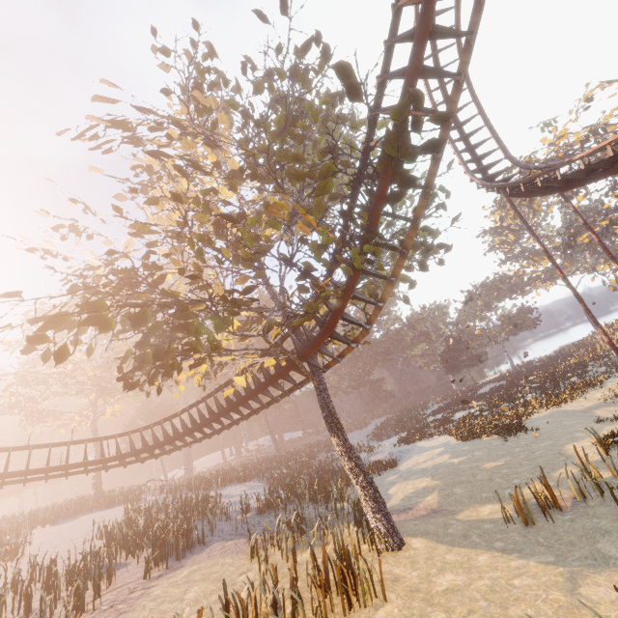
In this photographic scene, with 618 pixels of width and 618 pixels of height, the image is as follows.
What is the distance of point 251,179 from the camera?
8977 mm

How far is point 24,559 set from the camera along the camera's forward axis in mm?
17094

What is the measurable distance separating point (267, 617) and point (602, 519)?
947 cm

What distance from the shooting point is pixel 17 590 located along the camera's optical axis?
11773 mm

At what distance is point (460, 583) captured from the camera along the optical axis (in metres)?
7.59

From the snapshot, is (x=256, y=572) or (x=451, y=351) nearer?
(x=256, y=572)

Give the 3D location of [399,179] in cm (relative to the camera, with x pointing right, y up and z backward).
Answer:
(250, 360, -856)

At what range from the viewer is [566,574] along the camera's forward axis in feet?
23.2

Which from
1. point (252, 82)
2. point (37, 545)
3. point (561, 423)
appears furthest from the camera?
point (37, 545)

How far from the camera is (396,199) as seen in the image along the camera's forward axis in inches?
365

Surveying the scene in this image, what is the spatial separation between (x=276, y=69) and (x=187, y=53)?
34.3 ft

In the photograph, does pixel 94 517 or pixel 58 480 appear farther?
pixel 58 480

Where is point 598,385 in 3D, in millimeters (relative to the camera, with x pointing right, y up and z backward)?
(21219, -5633, -22672)

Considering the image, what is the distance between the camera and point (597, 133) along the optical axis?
30.9m

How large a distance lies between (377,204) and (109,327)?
25.0 feet

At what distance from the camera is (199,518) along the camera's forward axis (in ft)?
58.4

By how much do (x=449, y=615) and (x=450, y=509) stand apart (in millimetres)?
6756

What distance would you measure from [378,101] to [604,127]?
37167mm

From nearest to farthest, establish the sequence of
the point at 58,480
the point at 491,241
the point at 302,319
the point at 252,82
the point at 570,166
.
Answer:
the point at 302,319
the point at 252,82
the point at 570,166
the point at 58,480
the point at 491,241

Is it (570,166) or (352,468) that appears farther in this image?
(570,166)

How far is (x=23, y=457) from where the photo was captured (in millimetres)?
48562

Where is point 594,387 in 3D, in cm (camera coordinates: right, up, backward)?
(2033, -561, -2202)

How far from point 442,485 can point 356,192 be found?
14.5 meters
